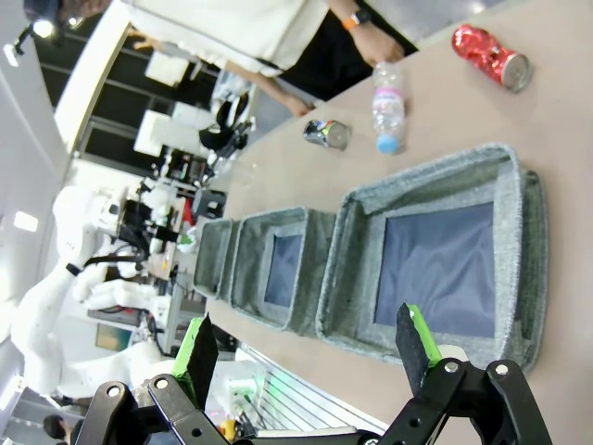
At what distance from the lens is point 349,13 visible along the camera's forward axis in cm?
55.7

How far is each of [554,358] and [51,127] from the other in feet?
16.266

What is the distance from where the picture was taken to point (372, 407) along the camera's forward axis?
1.417ft

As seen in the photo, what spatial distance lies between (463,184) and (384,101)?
0.678 feet

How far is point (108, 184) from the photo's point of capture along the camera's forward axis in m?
5.169

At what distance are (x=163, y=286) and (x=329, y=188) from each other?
7.314 ft

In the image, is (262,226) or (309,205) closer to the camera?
(309,205)

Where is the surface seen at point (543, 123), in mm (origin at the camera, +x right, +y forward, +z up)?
(288, 300, 125)

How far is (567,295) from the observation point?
0.818 feet

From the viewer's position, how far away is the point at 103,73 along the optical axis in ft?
15.150

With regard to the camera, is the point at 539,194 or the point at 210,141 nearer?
the point at 539,194

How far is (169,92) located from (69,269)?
5.610 meters

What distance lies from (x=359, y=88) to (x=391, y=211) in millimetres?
315

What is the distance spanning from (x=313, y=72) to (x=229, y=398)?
3.244ft

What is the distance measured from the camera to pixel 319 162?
0.721 m

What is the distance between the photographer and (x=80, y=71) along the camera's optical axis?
172.10 inches

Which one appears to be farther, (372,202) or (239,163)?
(239,163)

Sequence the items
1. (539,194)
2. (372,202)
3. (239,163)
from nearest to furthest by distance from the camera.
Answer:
(539,194), (372,202), (239,163)

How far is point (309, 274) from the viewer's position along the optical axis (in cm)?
55.9

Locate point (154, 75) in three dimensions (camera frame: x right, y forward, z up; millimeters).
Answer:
(-2408, 5075, 2702)

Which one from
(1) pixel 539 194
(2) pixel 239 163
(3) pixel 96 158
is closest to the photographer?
(1) pixel 539 194

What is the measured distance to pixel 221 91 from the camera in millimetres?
1795

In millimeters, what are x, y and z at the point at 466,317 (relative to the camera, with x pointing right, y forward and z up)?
(198, 345, -98)
